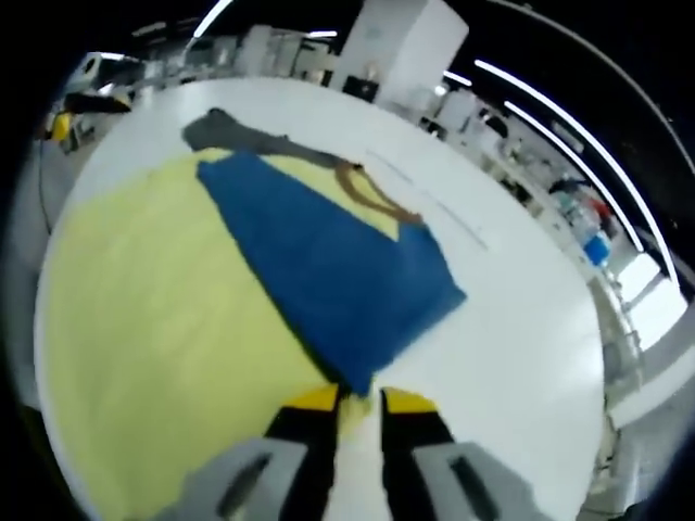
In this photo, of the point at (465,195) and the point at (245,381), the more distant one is the point at (465,195).
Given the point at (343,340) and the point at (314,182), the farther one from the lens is the point at (314,182).
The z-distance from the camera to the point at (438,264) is two hundred thirty millimetres.
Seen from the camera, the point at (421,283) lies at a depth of two hundred millimetres.
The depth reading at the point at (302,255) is one hundred seventy-seven millimetres.
